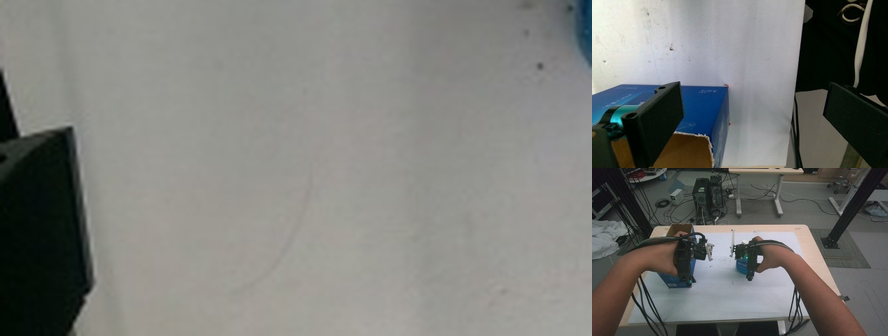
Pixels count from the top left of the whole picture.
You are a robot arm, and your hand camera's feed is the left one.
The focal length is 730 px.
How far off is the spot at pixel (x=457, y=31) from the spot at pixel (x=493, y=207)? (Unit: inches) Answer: 2.6 in
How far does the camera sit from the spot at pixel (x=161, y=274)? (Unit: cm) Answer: 28.4 cm
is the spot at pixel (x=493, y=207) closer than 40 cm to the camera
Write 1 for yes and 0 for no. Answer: 1
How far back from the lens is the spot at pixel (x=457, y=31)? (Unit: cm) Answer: 24.1 cm
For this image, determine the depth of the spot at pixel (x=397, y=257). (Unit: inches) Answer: 10.8 in
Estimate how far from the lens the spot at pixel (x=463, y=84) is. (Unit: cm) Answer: 24.7 cm
